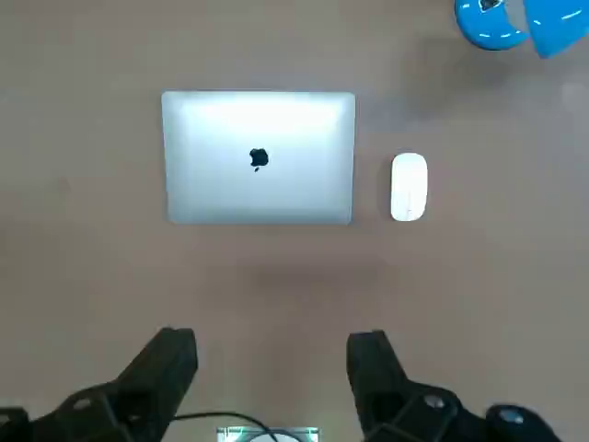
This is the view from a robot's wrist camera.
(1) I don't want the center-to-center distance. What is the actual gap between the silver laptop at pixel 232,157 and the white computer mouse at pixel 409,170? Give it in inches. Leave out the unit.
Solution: 2.4
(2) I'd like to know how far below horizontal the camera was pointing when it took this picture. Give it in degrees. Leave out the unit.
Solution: 78
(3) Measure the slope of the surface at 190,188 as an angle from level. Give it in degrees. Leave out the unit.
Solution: 3
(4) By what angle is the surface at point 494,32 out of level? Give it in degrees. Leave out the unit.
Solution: 6
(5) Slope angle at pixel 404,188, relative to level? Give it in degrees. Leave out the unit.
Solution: 2
